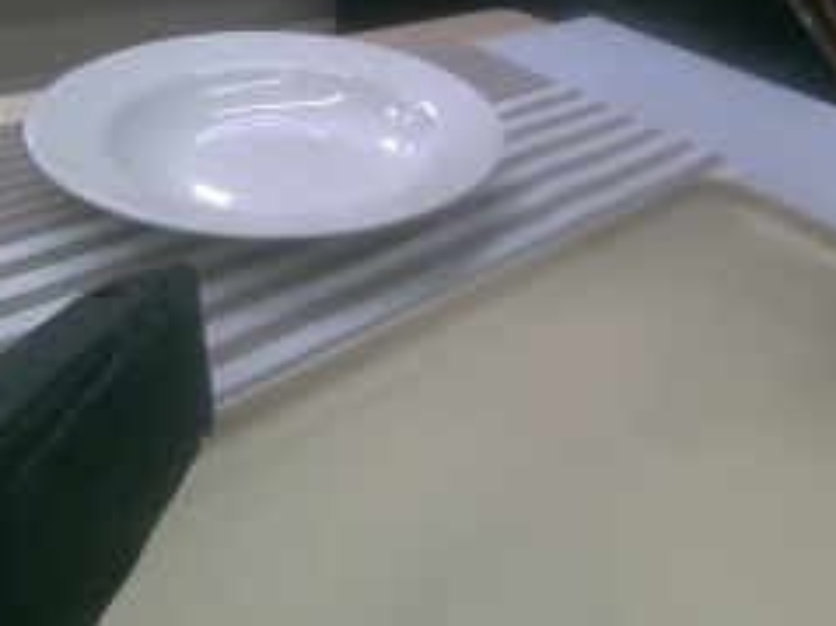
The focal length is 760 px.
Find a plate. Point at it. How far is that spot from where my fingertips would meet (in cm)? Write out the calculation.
Where the fingertips would meet: pixel (554, 292), depth ≈ 11.4 cm
Plate: pixel (246, 134), depth ≈ 39.4 cm
Forward = object depth - fingertip depth = 39.4 - 11.4 = 28.0 cm
Right of the fingertips ≈ -13.6 cm
Down from the fingertips ≈ -6.3 cm
Distance = sqrt(forward^2 + right^2 + down^2) = sqrt(28.0^2 + (-13.6)^2 + (-6.3)^2) = 31.8 cm
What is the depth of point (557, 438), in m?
0.25
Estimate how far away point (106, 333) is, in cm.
7.2
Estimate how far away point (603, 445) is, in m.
0.25
